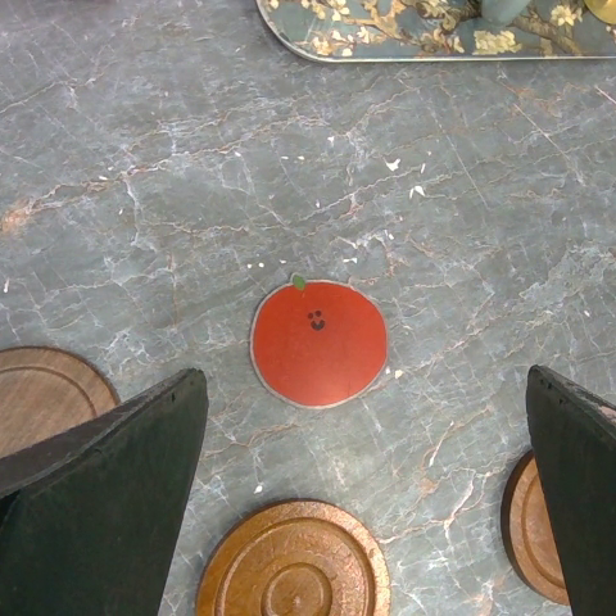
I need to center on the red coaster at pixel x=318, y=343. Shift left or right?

Left

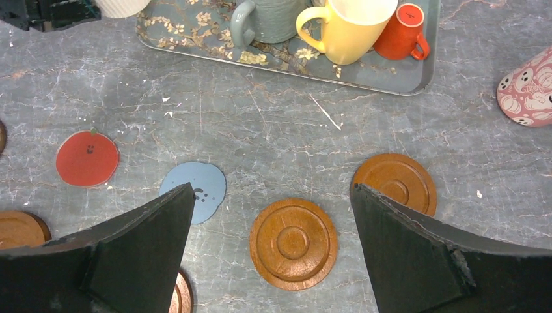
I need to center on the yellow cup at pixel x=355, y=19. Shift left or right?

Right

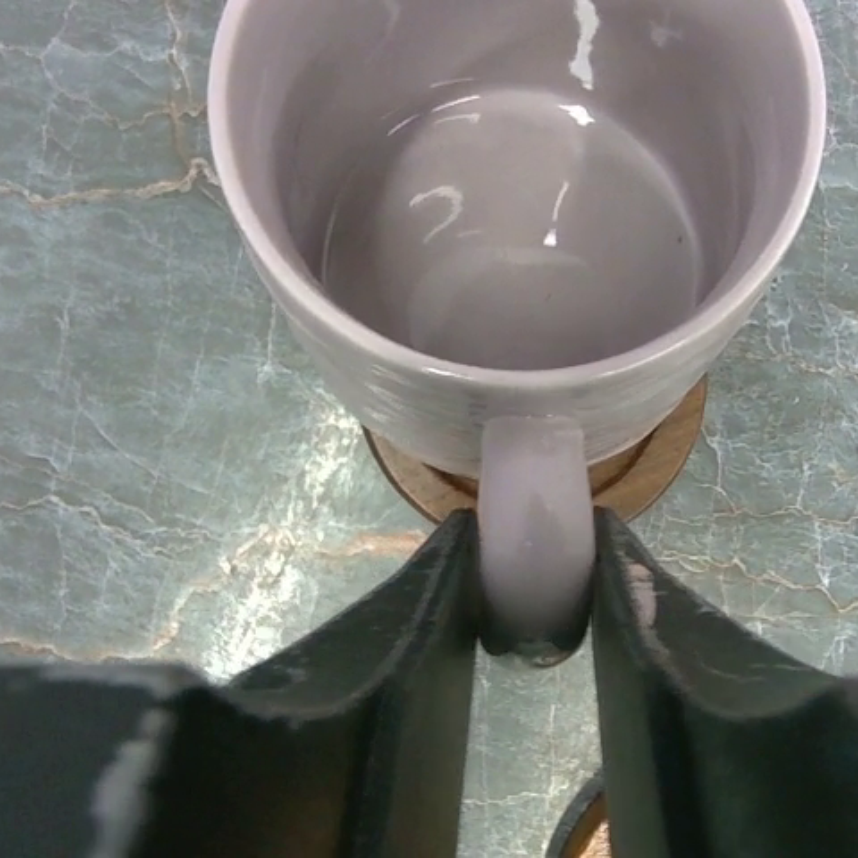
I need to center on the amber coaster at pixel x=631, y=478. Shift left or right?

Right

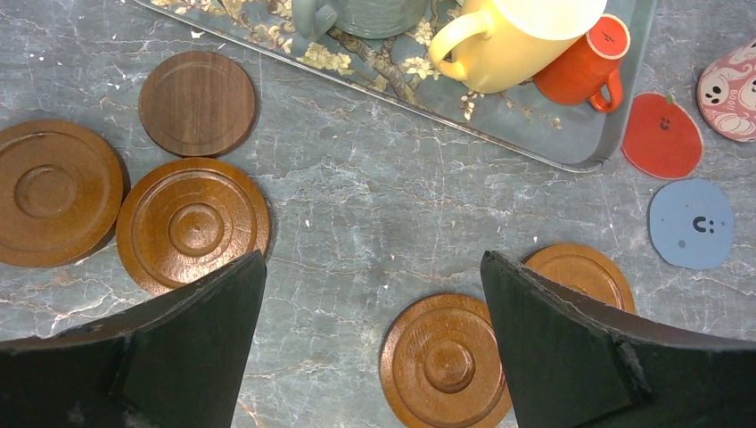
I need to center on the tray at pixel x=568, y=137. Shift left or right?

Right

